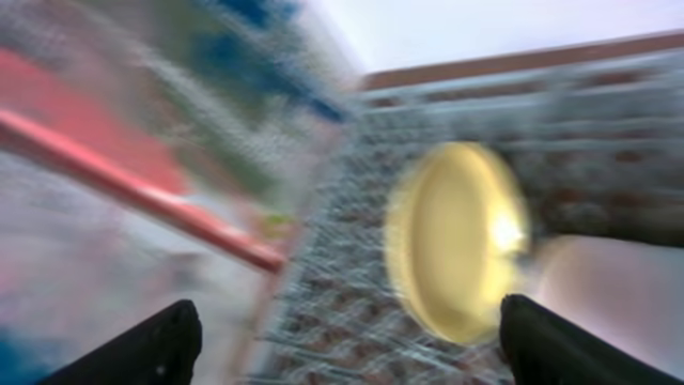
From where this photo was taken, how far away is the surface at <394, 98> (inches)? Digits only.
20.2
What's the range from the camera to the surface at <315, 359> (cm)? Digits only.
45.4
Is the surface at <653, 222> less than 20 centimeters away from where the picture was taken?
no
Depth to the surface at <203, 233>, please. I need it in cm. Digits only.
50.9
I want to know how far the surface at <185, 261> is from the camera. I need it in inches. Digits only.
19.5
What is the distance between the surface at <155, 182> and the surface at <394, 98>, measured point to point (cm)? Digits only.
35.0
